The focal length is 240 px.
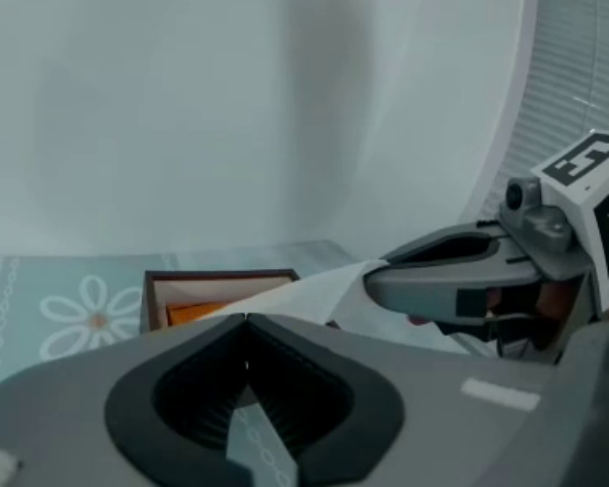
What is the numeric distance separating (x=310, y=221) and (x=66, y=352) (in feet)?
1.816

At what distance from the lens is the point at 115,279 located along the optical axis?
292 millimetres

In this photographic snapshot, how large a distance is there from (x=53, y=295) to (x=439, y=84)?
2.741 ft

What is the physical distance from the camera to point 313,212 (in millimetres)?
619

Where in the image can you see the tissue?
(310, 294)

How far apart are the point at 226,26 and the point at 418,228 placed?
1.885 ft

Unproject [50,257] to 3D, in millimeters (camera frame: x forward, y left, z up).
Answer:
(247, 373, -39)

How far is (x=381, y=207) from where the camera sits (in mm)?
640

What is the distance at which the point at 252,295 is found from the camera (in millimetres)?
319

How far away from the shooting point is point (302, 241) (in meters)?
0.655

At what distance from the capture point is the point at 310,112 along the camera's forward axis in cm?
43.5

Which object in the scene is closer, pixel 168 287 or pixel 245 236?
pixel 168 287

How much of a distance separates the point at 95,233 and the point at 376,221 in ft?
2.056

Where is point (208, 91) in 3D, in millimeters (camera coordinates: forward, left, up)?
(288, 133, 220)

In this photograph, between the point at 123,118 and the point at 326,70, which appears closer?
the point at 123,118

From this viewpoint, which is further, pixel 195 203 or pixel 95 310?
pixel 195 203

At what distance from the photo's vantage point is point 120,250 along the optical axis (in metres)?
0.329

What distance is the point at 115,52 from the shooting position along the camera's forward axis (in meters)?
0.177
